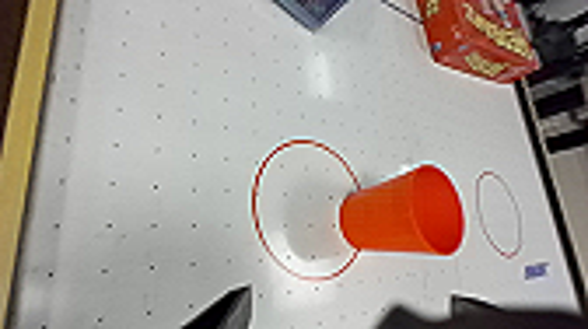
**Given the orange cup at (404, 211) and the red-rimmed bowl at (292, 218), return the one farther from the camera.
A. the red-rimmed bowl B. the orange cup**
A. the red-rimmed bowl

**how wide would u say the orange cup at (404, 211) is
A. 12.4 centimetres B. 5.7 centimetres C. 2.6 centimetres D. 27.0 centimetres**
B. 5.7 centimetres

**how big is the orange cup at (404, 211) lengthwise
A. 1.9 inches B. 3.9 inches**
B. 3.9 inches

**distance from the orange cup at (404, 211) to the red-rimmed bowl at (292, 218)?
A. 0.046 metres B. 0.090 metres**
B. 0.090 metres

